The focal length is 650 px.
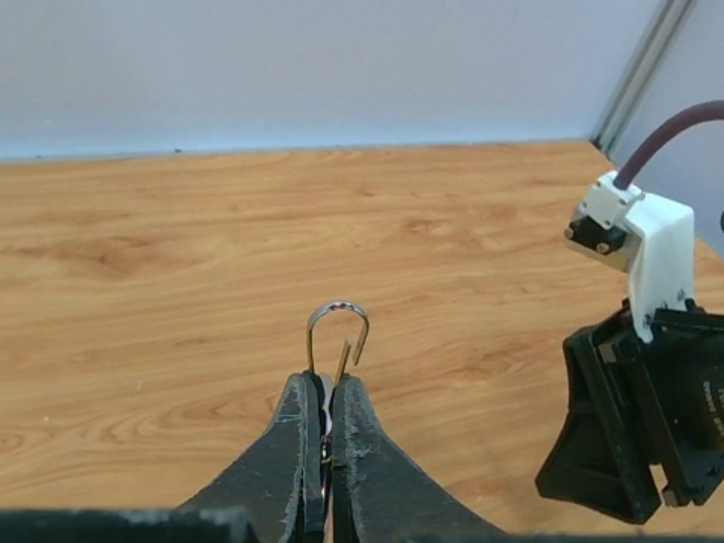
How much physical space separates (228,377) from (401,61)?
45.0 centimetres

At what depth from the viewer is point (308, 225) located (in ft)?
2.118

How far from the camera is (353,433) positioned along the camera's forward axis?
10.3 centimetres

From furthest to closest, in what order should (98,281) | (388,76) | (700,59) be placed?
(700,59) > (388,76) > (98,281)

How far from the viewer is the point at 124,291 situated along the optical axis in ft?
1.699

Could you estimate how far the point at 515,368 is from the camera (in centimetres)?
55.8

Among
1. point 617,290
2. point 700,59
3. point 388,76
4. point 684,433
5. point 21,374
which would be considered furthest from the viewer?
point 700,59

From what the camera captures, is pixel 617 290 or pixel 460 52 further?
pixel 460 52

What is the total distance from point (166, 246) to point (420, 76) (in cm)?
38.3

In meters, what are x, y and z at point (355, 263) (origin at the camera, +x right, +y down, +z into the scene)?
(-0.007, -0.007, 0.617)

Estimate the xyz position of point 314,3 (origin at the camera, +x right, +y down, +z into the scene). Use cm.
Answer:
(-4.9, -26.9, 67.3)

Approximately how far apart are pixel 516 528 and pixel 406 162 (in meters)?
0.466

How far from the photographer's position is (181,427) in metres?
0.435

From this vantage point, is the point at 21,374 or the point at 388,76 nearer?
the point at 21,374

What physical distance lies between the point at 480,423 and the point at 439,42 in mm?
461

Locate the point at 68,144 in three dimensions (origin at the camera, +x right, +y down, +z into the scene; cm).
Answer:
(-29.7, -12.9, 65.4)

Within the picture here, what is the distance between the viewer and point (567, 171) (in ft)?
2.839

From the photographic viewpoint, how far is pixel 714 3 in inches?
32.99

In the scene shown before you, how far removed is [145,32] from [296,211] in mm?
220

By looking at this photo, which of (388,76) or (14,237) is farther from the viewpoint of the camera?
(388,76)

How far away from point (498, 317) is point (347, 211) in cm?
18.8

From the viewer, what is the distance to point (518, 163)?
84.7cm

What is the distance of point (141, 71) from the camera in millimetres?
640
